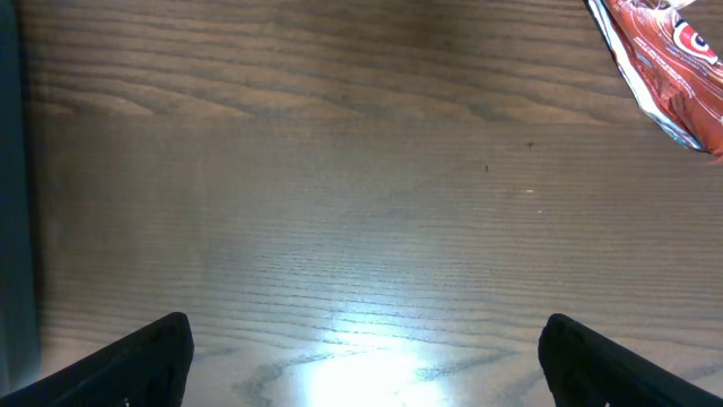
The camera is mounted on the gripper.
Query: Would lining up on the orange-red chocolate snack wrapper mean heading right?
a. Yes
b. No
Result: a
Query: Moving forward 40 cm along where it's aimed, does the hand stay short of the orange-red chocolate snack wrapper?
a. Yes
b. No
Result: b
